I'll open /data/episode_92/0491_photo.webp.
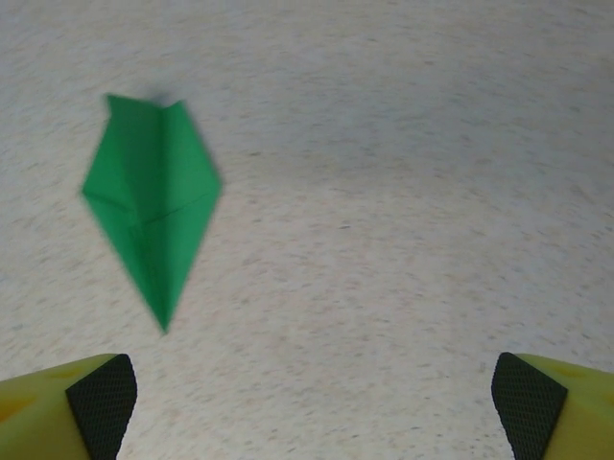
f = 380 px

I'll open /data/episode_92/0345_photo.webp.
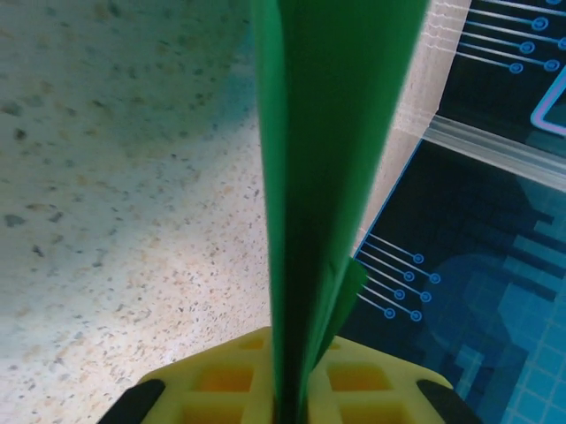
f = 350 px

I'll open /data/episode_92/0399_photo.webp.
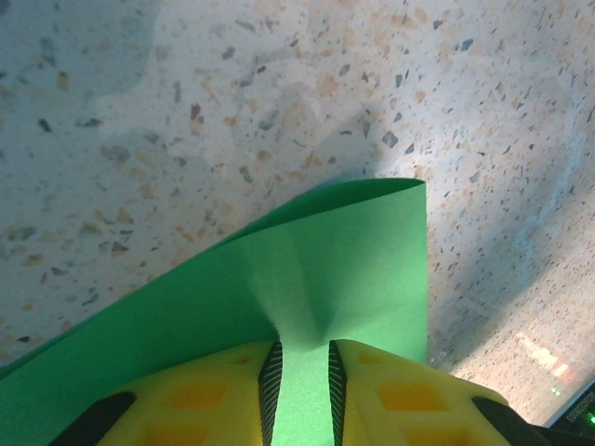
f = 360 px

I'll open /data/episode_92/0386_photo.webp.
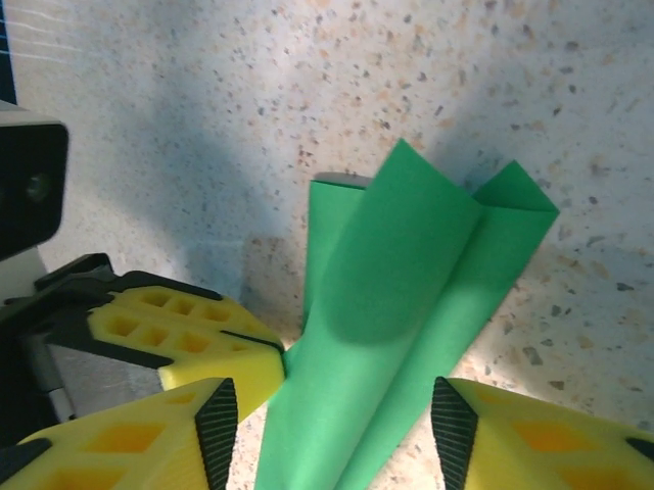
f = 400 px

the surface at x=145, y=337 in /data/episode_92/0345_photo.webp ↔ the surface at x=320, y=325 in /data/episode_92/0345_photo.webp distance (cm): 11
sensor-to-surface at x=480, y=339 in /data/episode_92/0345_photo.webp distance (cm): 55
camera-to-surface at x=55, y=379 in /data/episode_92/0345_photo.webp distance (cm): 12
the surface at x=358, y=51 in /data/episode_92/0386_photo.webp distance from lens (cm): 12
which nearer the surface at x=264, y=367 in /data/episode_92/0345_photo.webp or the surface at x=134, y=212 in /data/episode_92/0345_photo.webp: surface at x=264, y=367 in /data/episode_92/0345_photo.webp
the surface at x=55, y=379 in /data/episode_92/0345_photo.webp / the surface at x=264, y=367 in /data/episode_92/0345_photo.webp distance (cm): 9
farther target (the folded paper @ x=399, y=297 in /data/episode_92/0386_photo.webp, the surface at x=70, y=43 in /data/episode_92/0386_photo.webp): surface at x=70, y=43 in /data/episode_92/0386_photo.webp
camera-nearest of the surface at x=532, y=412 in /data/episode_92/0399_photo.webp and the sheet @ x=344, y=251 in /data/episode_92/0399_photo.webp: sheet @ x=344, y=251 in /data/episode_92/0399_photo.webp
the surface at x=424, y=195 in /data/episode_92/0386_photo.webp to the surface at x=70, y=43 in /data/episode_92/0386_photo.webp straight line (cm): 34
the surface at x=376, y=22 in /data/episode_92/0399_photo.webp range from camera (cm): 7
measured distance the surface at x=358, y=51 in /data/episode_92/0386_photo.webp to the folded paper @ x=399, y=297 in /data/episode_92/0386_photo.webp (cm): 7
